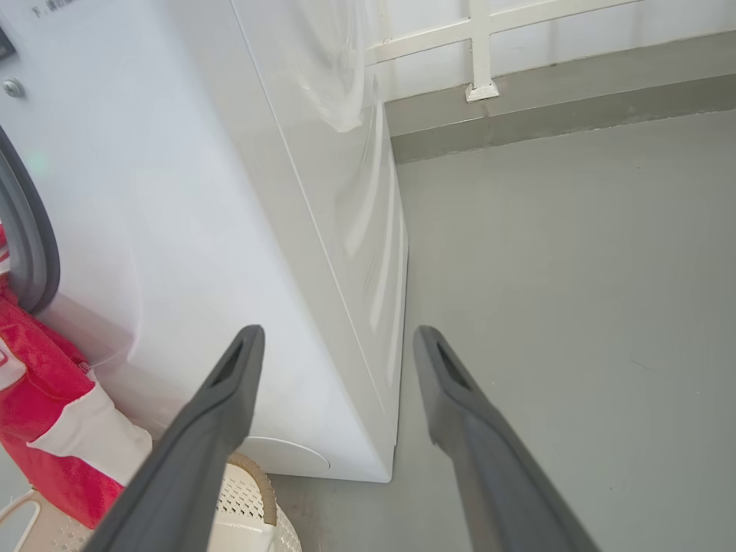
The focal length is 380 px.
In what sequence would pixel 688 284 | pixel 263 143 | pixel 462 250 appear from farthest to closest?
1. pixel 462 250
2. pixel 688 284
3. pixel 263 143

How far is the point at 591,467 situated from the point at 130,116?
0.486 m

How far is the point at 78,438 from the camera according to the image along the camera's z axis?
24.1 cm

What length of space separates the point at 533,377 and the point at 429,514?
0.204 m

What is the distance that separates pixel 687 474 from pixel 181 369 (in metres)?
0.474

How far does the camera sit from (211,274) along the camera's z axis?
0.201 m

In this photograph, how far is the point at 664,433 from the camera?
1.339 ft

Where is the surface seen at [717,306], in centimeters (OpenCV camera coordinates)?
(43.0, 3.7, 49.4)

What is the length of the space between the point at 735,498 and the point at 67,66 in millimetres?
573

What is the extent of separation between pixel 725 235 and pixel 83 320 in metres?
0.791

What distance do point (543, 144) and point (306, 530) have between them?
834mm

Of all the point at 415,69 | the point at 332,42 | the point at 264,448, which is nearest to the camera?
the point at 332,42

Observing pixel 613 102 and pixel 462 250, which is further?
pixel 613 102

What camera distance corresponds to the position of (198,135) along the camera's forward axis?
143 mm

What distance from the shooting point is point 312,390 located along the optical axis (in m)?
0.278

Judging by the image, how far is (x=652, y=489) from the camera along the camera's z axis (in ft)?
1.230

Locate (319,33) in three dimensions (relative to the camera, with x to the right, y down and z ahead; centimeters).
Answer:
(-3.5, -17.7, 26.7)

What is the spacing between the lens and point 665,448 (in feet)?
1.305

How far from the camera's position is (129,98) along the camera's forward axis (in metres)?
0.135

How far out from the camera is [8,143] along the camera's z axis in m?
0.174

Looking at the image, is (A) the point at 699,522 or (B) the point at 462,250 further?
(B) the point at 462,250

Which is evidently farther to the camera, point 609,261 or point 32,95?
point 609,261

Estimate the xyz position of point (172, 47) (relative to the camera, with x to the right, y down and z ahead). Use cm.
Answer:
(-6.7, -7.9, 12.1)
